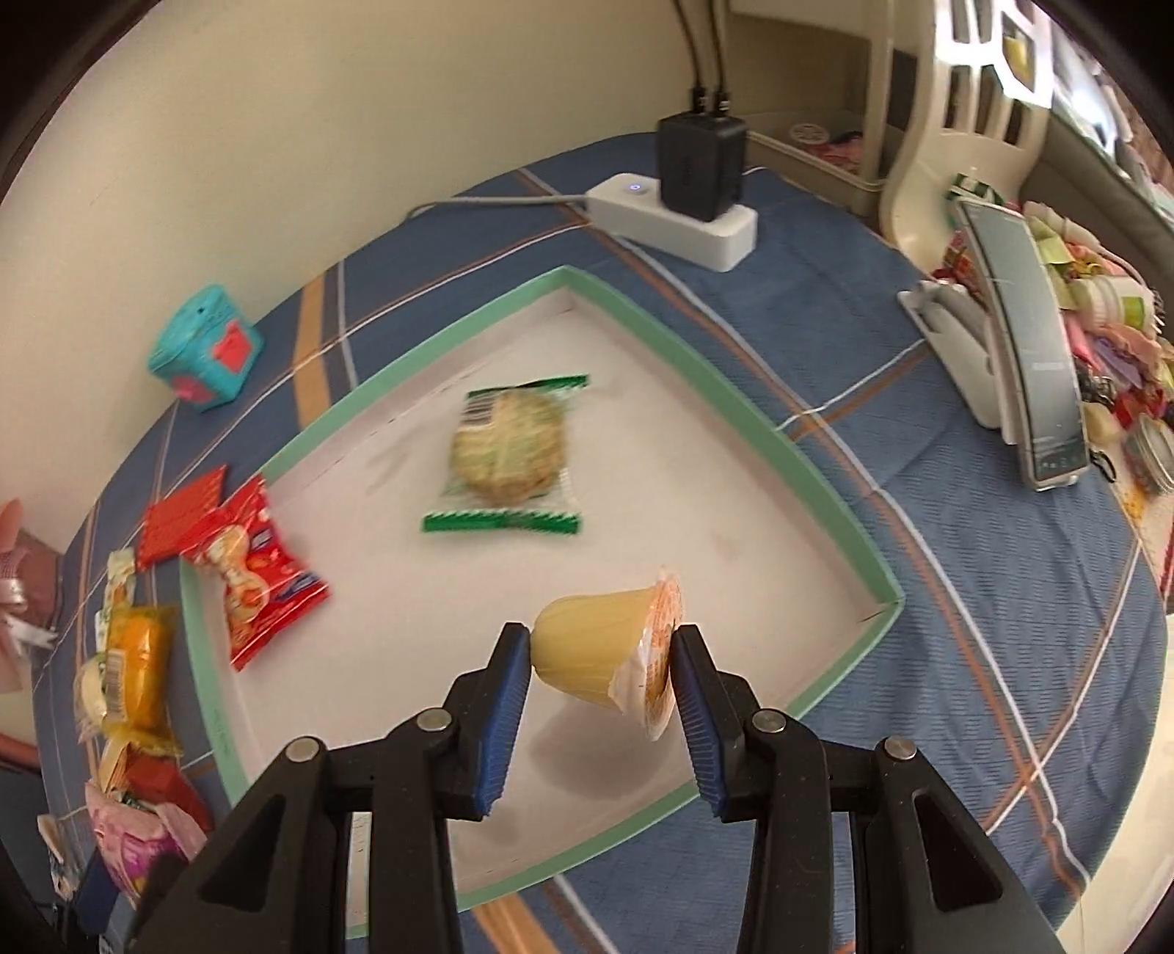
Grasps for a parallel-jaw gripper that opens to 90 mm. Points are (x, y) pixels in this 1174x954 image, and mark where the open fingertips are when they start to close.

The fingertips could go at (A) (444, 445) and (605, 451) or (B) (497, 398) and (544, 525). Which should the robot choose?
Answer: A

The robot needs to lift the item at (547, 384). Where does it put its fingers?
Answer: [[446, 459], [597, 452]]

